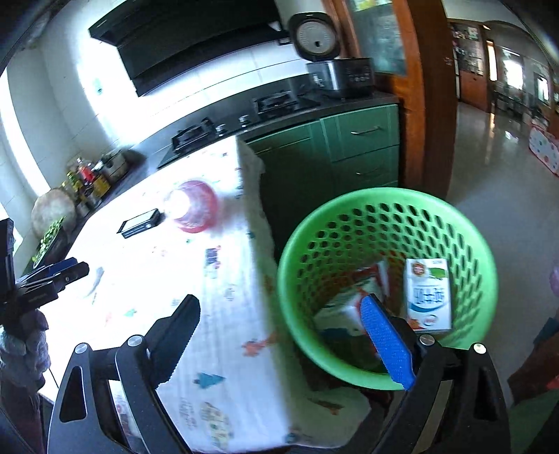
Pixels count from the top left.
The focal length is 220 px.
The range from the camera to the point at (267, 125) is 73 cm.
From the viewpoint of this photo, the point at (242, 387) is 15 cm away.
The distance between the lens and the point at (420, 308) is 23 cm.
From the viewpoint of this photo, the point at (259, 287) is 23 cm away.
The picture puts the point at (334, 188) at a depth of 99 cm.
Measured from the camera, the closer of the point at (158, 344) and the point at (284, 386) is the point at (158, 344).
Going straight from the point at (158, 344) to the point at (267, 125) covers 81 cm.
The distance from the point at (242, 387) to the point at (284, 386) is 4 cm.
